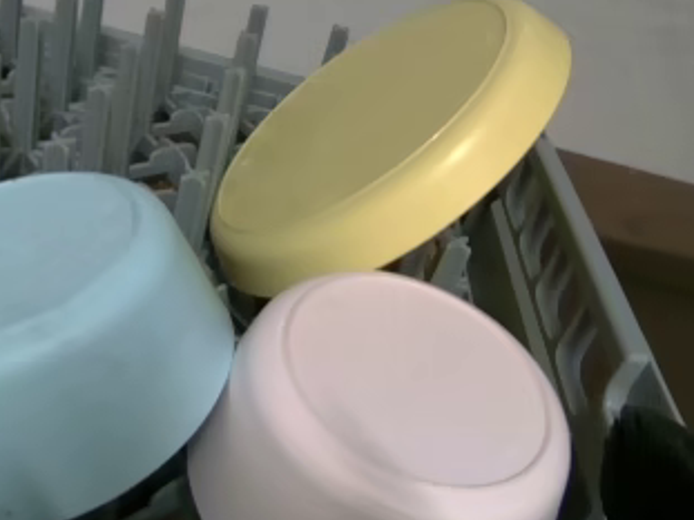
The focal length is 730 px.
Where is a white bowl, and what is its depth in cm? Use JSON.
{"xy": [384, 427], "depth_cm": 19.2}
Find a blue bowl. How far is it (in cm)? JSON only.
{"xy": [25, 326], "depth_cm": 17.6}
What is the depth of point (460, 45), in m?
0.302
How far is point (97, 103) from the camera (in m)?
0.324
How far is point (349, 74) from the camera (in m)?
0.356
